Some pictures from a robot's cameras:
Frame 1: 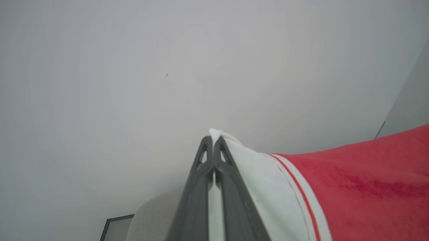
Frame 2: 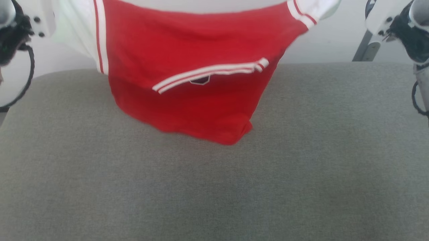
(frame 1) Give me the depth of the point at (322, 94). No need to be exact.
51 centimeters
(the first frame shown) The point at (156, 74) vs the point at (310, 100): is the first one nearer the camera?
yes
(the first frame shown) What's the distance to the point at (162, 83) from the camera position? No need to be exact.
43 centimeters
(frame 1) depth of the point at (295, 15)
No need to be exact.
37 centimeters
